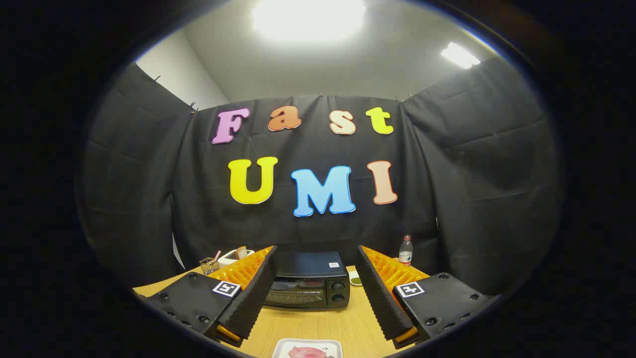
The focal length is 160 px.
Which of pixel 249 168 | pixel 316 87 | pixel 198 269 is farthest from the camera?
pixel 316 87

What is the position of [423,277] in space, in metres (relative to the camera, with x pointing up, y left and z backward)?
(-0.069, -0.065, -0.074)

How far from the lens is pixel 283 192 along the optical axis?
0.915 meters

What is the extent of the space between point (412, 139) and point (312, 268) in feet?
3.785

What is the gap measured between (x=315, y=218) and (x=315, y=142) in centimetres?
54.8

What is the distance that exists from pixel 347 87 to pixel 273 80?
1304mm

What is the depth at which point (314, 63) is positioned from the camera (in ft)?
6.108

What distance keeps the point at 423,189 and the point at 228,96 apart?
3.675m

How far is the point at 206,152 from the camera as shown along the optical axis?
953mm

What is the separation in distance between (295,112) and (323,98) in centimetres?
30.1

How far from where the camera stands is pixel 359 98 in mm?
1230

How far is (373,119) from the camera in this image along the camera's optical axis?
1150mm

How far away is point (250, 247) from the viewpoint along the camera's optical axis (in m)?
0.802

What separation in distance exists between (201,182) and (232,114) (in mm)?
696

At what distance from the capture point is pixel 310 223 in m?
0.875

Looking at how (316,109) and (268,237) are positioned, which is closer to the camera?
(268,237)

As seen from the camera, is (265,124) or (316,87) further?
(316,87)

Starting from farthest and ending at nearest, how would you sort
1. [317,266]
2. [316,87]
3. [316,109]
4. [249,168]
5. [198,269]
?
[316,87]
[316,109]
[249,168]
[198,269]
[317,266]

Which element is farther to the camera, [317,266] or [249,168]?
[249,168]

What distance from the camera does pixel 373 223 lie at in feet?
2.971

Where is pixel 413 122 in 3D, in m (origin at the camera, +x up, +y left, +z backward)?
(0.593, -0.741, -1.088)

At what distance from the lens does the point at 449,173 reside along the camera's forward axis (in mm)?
765

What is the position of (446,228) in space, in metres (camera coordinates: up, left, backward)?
(-0.290, -0.730, -0.721)
